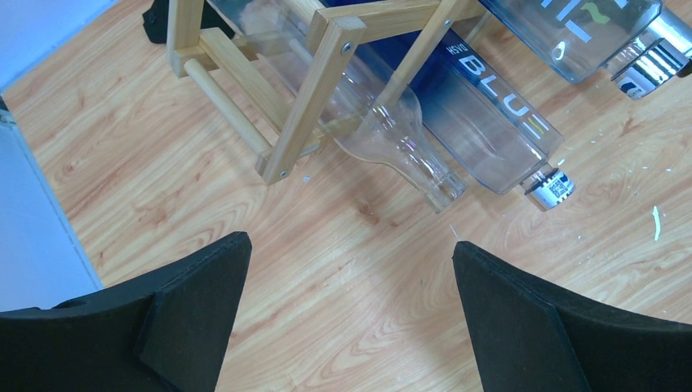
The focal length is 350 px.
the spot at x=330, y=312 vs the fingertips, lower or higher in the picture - Lower
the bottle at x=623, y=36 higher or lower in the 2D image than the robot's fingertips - Higher
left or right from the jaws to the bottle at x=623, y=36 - Right
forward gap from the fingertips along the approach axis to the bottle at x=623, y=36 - 5.6 in
